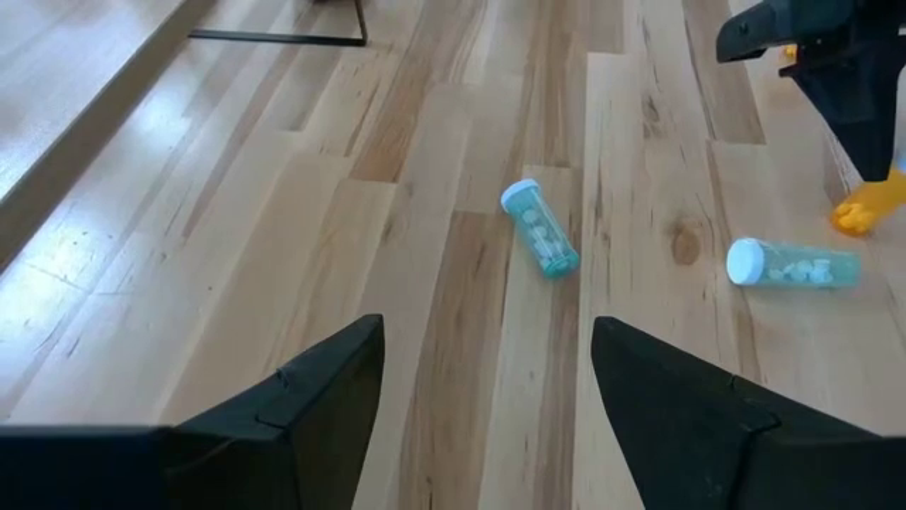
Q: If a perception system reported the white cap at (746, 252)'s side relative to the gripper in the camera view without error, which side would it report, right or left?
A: right
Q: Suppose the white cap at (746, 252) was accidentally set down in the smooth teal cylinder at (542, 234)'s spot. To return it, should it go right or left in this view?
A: right
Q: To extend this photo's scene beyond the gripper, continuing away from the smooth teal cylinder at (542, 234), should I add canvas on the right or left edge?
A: left
